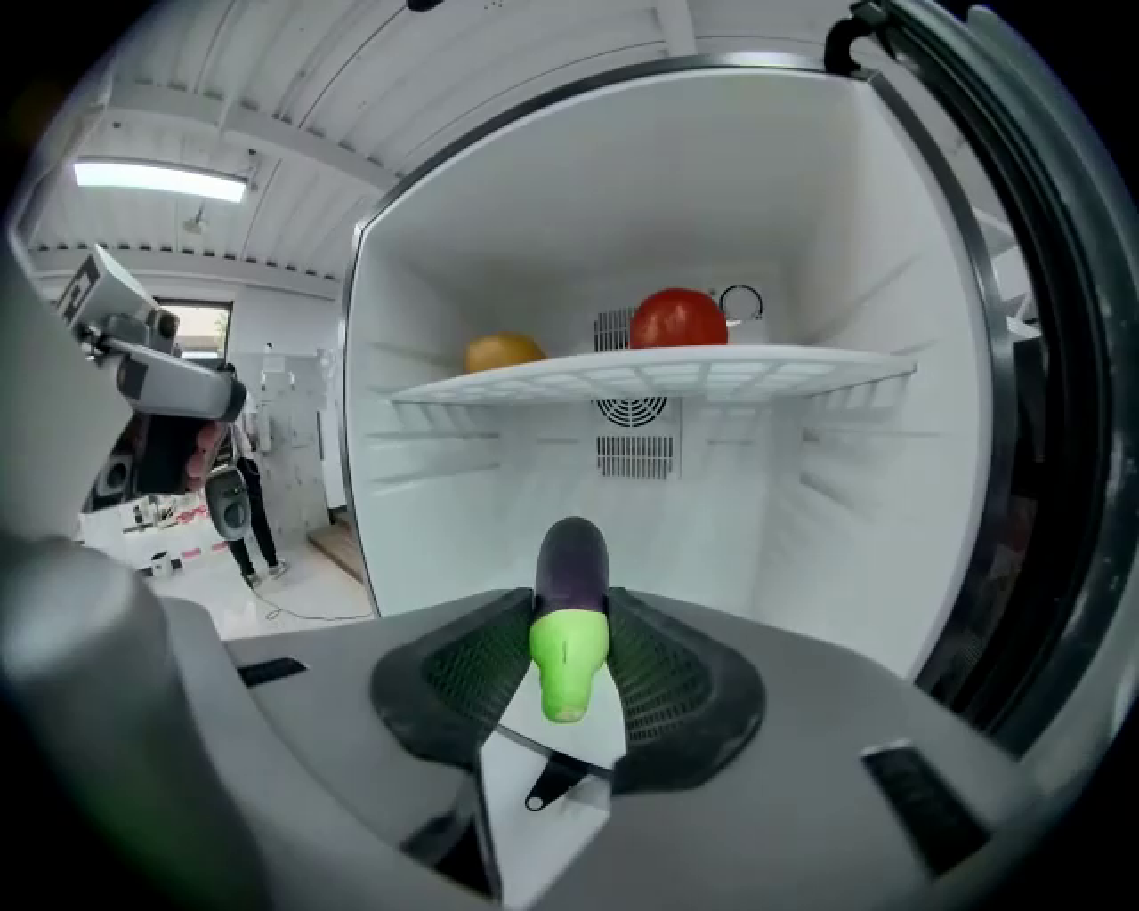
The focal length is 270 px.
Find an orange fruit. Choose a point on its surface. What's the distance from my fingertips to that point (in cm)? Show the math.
Where the fingertips would meet: at (553, 582), depth ≈ 10.7 cm
Orange fruit: at (506, 354), depth ≈ 23.1 cm
Forward = object depth − fingertip depth = 23.1 − 10.7 = 12.4 cm
Right of the fingertips ≈ -5.1 cm
Down from the fingertips ≈ -14.5 cm
Straight-line distance = √(forward² + right² + down²) = √(12.4² + (-5.1)² + (-14.5)²) = 19.7 cm
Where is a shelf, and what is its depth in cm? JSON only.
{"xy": [783, 372], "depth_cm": 12.2}
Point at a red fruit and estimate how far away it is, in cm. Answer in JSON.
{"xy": [677, 317], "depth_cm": 16.8}
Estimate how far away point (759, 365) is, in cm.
11.4
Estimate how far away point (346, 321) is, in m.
0.175
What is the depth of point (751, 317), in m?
0.229
